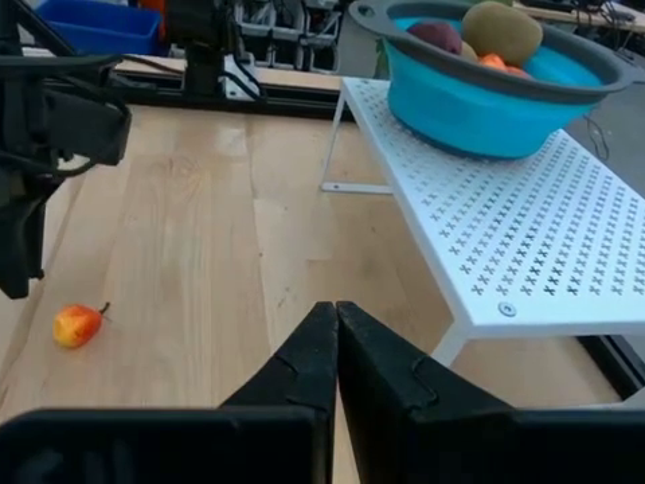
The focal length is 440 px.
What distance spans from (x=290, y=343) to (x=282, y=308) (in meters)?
0.313

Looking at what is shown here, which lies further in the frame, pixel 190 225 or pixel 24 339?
pixel 190 225

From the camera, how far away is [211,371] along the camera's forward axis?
1.075 ft

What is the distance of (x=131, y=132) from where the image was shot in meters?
0.552

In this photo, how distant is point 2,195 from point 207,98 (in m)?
0.466

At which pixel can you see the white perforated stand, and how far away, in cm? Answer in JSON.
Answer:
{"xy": [558, 230], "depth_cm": 31.8}

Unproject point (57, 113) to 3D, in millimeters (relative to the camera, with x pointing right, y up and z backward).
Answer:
(-160, 77, -249)

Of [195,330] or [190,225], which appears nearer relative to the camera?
[195,330]

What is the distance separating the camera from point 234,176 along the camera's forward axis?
52.4 centimetres

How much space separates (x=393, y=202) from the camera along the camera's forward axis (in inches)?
21.69

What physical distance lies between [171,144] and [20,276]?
1.053ft

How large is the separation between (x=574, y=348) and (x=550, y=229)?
0.174 meters

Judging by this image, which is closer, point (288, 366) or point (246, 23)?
point (288, 366)

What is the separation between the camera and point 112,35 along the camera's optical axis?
194.5cm

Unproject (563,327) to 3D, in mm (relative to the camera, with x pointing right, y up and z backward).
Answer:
(133, -47, -249)

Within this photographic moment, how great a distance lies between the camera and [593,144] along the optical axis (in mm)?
3135

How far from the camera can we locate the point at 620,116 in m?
3.687

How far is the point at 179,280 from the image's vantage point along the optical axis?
1.268ft
